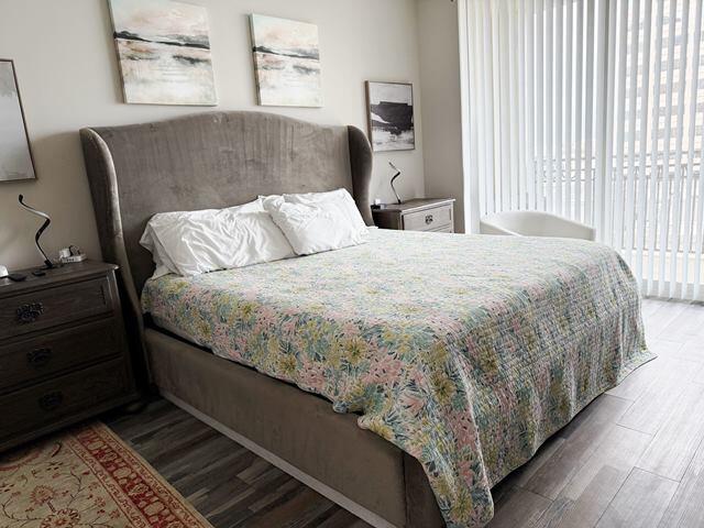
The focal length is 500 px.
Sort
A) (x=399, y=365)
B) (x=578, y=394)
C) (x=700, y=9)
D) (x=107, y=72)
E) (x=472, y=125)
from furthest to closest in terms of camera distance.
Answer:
(x=472, y=125), (x=700, y=9), (x=107, y=72), (x=578, y=394), (x=399, y=365)

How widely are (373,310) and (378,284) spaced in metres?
0.39

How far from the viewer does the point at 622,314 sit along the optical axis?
239 centimetres

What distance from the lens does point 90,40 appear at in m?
2.63

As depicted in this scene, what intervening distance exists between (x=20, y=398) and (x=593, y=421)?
2.50 m

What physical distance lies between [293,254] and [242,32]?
60.2 inches

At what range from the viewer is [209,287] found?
2.30 meters

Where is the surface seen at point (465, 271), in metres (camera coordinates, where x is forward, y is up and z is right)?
(2.21, -0.03, 0.51)

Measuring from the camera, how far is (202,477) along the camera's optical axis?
1979 millimetres

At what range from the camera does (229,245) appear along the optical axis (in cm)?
272

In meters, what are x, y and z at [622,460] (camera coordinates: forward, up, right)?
(1.90, -0.75, 1.03)

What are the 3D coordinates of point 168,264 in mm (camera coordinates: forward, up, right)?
(2664, -3, -981)

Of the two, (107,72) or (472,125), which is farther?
(472,125)

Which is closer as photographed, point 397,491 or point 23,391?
point 397,491

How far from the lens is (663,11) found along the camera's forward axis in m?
3.37

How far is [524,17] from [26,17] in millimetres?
3432

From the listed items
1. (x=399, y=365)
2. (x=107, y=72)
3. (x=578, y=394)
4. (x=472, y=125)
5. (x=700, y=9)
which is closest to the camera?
(x=399, y=365)

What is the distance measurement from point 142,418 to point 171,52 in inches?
80.7

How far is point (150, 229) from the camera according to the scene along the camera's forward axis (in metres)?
2.74

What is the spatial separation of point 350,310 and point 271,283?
2.11ft

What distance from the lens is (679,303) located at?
3.62m

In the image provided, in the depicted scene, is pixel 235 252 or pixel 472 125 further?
pixel 472 125

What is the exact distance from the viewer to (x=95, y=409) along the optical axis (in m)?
2.40
